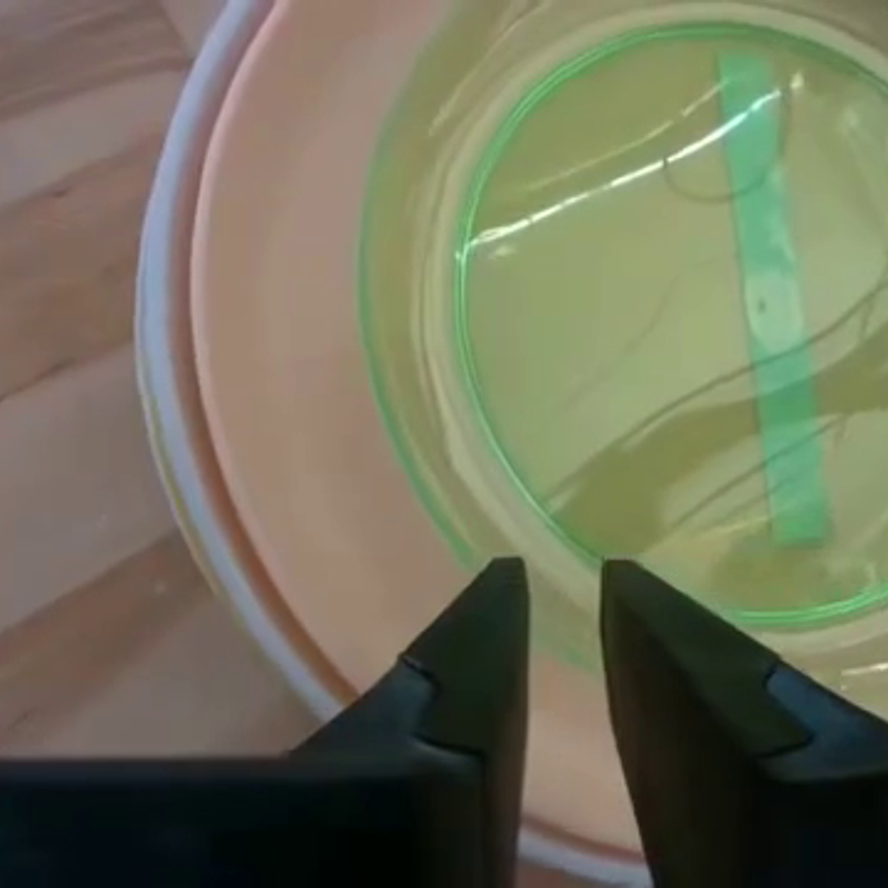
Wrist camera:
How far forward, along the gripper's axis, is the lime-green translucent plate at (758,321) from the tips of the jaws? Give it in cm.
6.7 cm.
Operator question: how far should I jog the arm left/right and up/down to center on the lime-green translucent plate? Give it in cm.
4.4 cm right, 2.4 cm up.
